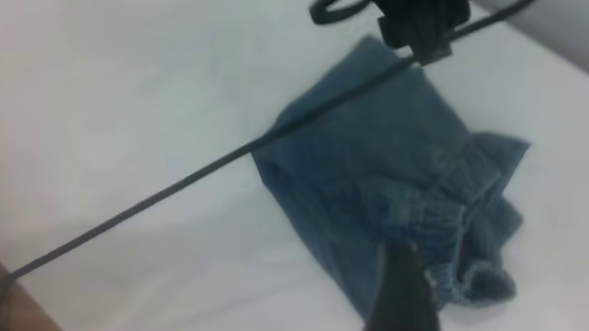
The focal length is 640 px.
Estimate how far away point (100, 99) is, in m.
0.753
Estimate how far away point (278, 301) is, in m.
0.635
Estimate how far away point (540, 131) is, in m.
0.716
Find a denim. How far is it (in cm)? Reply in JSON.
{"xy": [388, 167], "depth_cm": 61.9}
